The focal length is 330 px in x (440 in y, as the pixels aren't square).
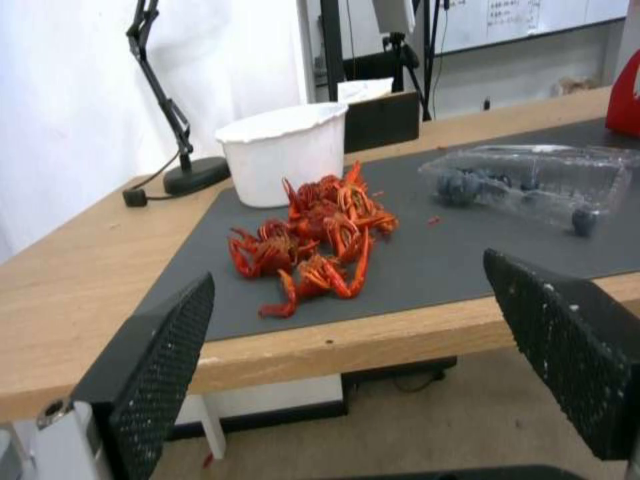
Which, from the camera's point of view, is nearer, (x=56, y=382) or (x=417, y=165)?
(x=56, y=382)

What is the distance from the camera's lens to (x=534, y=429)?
1.02m

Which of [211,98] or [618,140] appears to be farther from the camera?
[211,98]

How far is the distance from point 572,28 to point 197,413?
9.878ft

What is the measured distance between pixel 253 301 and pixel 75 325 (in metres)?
0.20

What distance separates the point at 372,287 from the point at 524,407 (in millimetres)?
1074

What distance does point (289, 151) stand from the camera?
47.3cm

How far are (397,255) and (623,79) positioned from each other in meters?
0.46

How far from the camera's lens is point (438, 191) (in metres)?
0.43

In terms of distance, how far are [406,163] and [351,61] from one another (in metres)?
2.23

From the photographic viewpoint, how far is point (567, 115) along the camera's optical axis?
0.66m

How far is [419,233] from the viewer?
374 millimetres

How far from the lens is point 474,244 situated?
1.099 feet

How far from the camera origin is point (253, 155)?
48.0cm

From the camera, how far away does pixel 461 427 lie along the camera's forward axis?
1.06 m

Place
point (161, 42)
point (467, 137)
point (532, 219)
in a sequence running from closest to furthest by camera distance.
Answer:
point (532, 219)
point (467, 137)
point (161, 42)

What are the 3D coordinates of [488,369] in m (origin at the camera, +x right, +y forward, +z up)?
(0.638, 1.221, -0.360)

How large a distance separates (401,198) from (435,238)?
116 mm

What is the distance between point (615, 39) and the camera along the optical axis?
251.9 cm

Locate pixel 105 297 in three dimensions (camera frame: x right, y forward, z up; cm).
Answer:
(-25.9, 38.7, -4.9)

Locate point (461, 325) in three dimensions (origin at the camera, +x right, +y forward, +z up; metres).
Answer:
(0.109, 0.249, -0.047)

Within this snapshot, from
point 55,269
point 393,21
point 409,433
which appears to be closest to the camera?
point 55,269

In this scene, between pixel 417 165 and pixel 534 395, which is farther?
pixel 534 395
